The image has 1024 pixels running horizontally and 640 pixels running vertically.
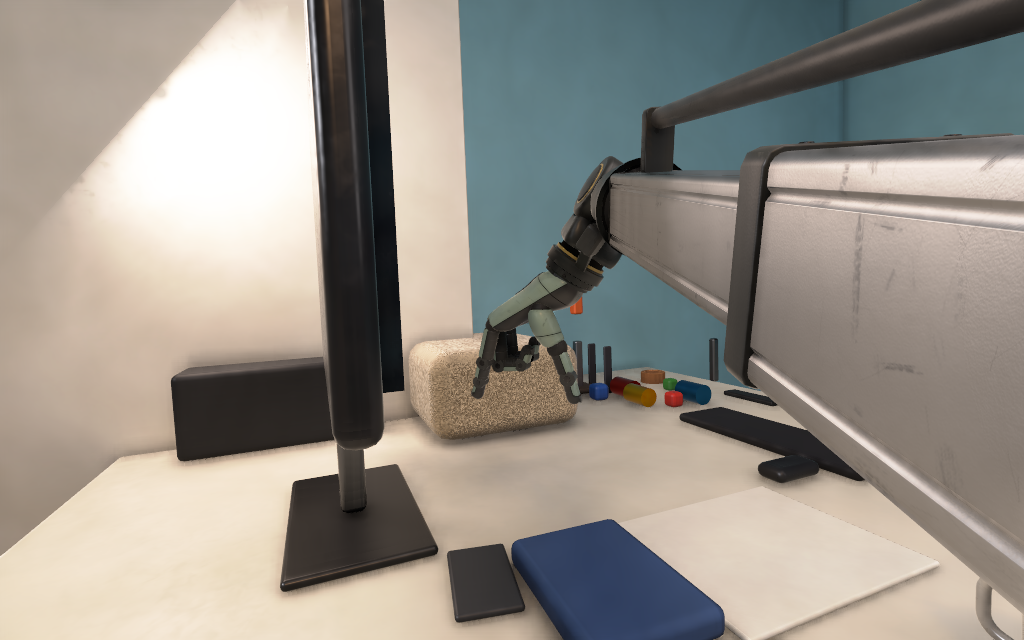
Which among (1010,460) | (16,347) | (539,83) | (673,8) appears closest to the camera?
(1010,460)

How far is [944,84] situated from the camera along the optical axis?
82.58 inches

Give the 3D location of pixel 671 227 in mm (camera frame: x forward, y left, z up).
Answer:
(256, -85, 49)

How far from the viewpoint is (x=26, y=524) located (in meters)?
1.088

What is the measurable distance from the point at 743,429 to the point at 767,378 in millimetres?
1080

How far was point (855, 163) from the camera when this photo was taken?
0.358 feet

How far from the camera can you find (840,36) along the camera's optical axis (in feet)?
0.518

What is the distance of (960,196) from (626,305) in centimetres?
201.0

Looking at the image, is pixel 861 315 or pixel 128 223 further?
pixel 128 223

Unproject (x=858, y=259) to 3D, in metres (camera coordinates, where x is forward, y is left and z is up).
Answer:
(0.109, -0.079, 0.014)

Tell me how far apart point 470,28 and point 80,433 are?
1.687 metres

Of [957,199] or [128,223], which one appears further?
[128,223]

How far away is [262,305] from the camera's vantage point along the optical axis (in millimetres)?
1246

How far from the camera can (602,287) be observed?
2.003 meters

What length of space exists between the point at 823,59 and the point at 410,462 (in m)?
1.011

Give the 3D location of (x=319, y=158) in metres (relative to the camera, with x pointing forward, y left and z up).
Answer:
(0.446, 0.178, 0.149)

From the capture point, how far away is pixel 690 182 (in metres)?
0.227

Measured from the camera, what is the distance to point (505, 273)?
6.029 feet

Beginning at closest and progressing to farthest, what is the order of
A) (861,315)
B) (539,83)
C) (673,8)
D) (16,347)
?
(861,315)
(16,347)
(539,83)
(673,8)

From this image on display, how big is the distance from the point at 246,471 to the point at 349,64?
900 millimetres

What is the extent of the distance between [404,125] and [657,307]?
130.3 cm

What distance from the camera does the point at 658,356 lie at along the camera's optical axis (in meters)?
2.128

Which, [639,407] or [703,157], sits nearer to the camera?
[639,407]
